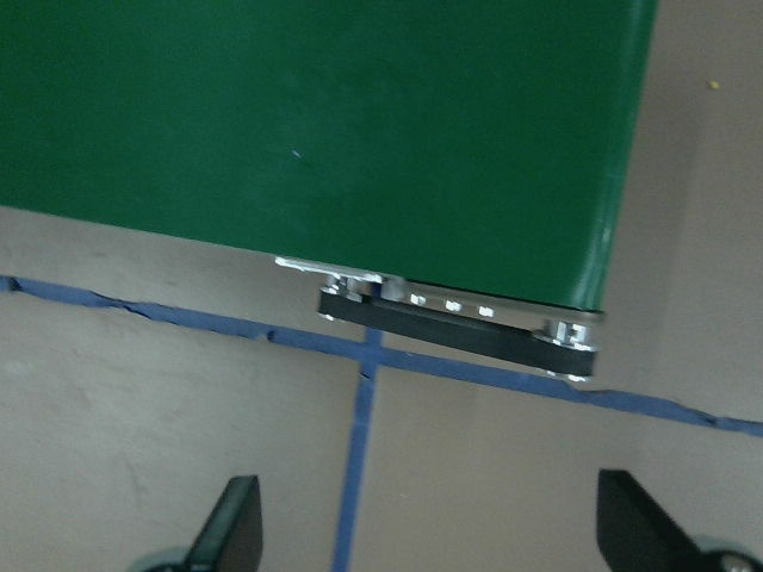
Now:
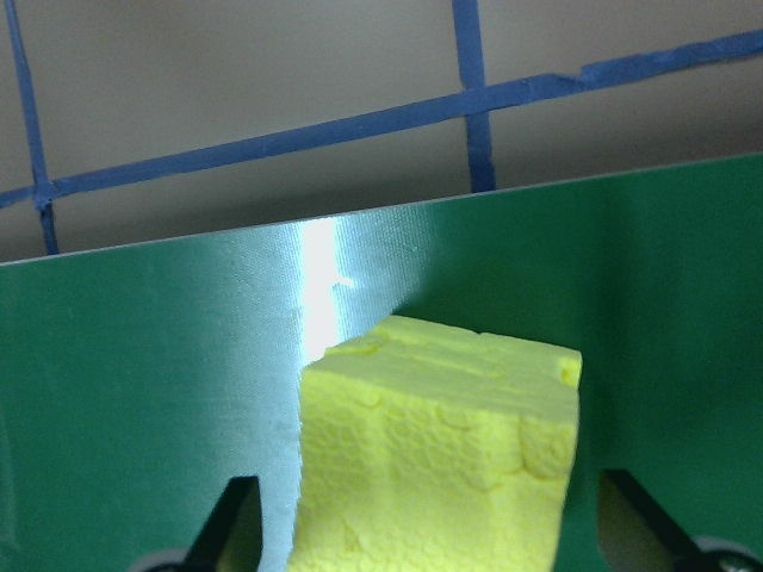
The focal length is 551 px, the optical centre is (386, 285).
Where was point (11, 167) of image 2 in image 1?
out of view
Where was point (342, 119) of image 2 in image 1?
out of view
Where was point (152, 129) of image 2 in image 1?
out of view
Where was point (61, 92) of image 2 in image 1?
out of view
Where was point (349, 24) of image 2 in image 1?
out of view
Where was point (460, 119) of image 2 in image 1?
out of view
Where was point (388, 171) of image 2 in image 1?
out of view
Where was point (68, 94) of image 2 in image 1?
out of view
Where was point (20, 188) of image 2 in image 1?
out of view
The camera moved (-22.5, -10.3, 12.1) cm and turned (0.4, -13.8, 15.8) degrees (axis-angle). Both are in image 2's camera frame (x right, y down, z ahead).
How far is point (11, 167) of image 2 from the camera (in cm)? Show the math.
Match in image 1: out of view, so can't triangulate
Depth ≈ 31.5 cm
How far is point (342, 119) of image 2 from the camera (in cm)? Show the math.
Match in image 1: out of view, so can't triangulate
Depth ≈ 24.8 cm
